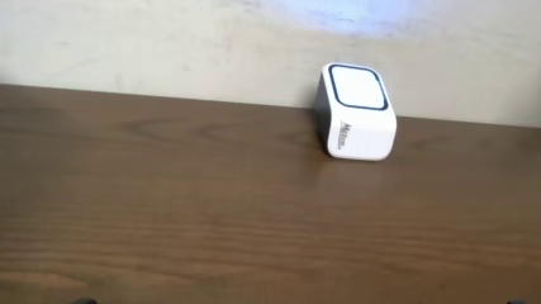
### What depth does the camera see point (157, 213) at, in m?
Its depth is about 0.38 m.

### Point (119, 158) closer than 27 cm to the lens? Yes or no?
no

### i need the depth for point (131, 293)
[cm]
30 cm from the camera.

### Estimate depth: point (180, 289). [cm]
Looks like 31 cm.

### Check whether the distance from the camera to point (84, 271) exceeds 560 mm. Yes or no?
no

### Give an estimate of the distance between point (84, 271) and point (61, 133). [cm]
Roughly 22 cm.

